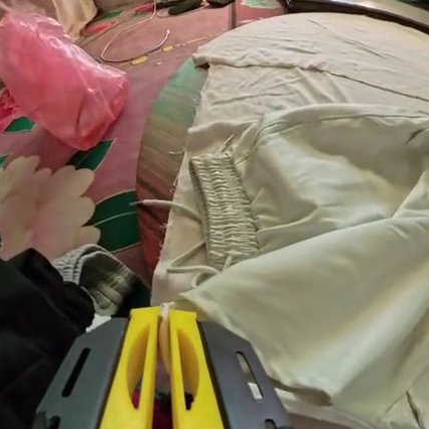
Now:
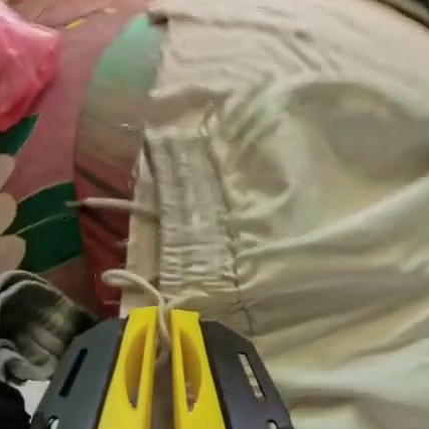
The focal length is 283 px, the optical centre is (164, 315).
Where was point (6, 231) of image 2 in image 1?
[86, 223]
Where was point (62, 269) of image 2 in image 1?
[126, 250]
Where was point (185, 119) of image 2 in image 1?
[213, 147]
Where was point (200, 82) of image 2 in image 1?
[226, 119]
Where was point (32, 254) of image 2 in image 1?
[105, 239]
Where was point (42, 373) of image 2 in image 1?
[106, 312]
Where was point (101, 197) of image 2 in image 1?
[153, 199]
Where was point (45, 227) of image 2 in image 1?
[115, 220]
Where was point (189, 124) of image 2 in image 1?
[217, 150]
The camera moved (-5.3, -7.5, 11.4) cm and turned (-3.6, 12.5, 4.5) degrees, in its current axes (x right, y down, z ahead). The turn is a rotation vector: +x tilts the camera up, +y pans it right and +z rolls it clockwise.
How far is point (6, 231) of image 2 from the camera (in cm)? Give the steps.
Same point in image 1: (86, 223)
Lens distortion: too large to triangulate
Depth by eye ≈ 35.4 cm
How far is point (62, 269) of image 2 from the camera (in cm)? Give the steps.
Same point in image 1: (126, 250)
Lens distortion: small
Without the rotation = (126, 250) rotated by (3.6, -12.5, -4.5) degrees = (53, 233)
Shift in y = 233 - 269 = -36 px
Pixels from centre = 233 - 315 = -82 px
Depth = (focal length × move down - pixels from centre × move ahead) / shift = (283 × (-7.5) - (-82) × 11.4) / (-36) = (-2122.5 - (-934.8)) / (-36) = -1187.7 / (-36) = 33.0 cm
